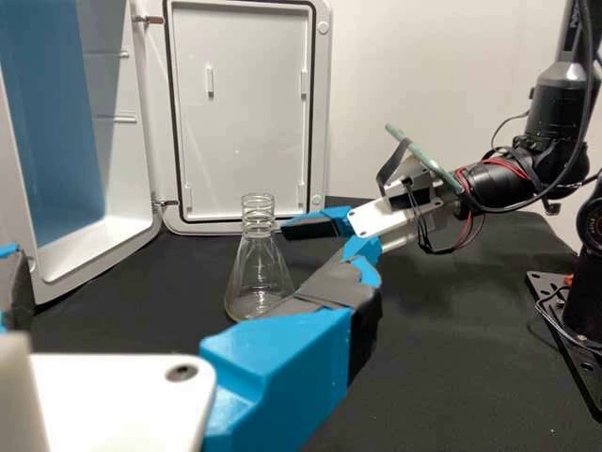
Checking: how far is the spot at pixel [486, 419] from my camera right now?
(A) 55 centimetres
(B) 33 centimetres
(B) 33 centimetres
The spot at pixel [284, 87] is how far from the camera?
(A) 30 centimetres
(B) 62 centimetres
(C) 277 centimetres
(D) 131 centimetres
(B) 62 centimetres
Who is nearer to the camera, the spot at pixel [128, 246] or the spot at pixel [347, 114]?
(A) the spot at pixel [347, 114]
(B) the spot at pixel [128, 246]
(B) the spot at pixel [128, 246]
